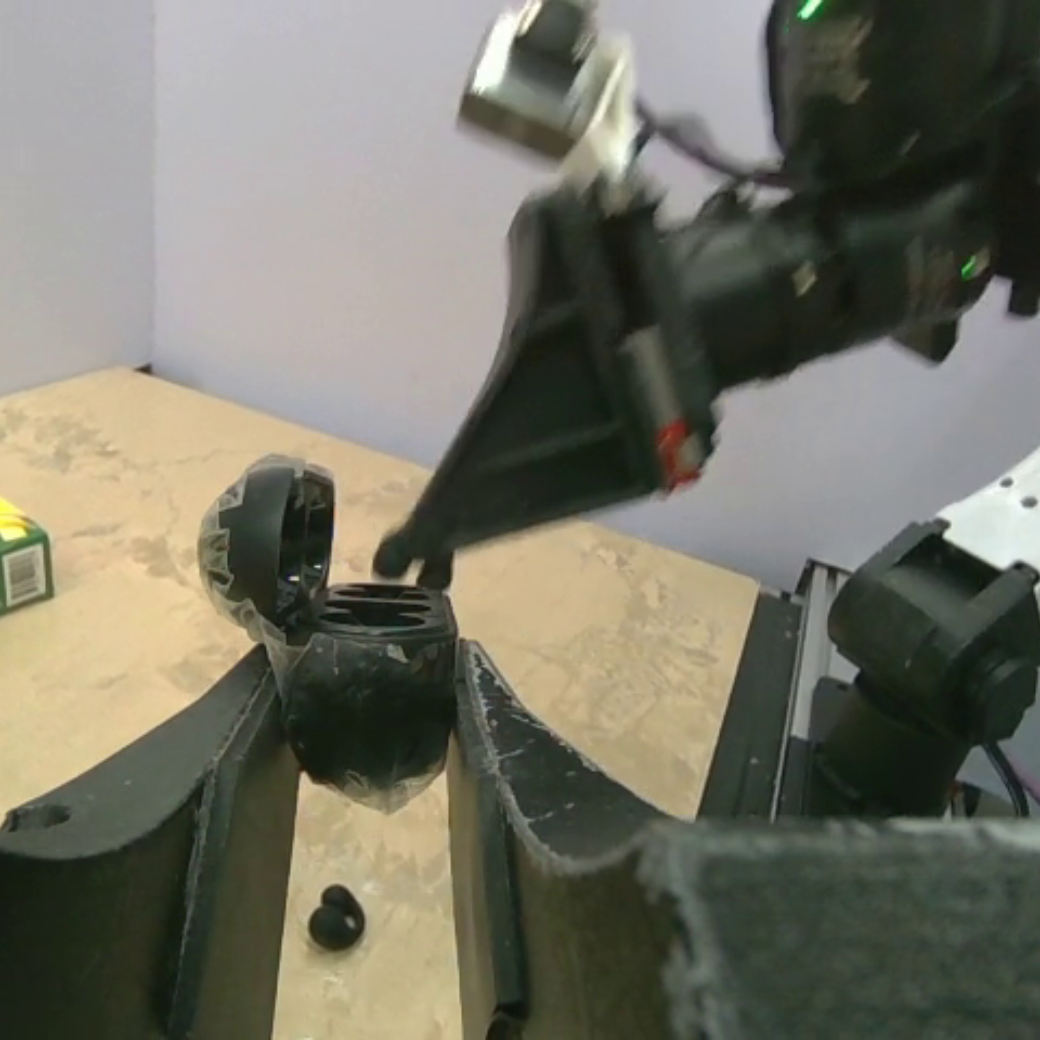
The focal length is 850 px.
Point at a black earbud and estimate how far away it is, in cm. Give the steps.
Pixel: (336, 921)
Edges: (324, 947), (353, 895)
Apparent size = √((353 − 324)² + (947 − 895)²) = 60 px
Physical size ≈ 2.3 cm
Depth = focal length × physical size ÷ apparent size = 850 × 2.3 ÷ 60 = 32.6 cm
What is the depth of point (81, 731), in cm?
43.3
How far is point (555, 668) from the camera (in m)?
0.546
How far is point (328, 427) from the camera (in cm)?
90.1
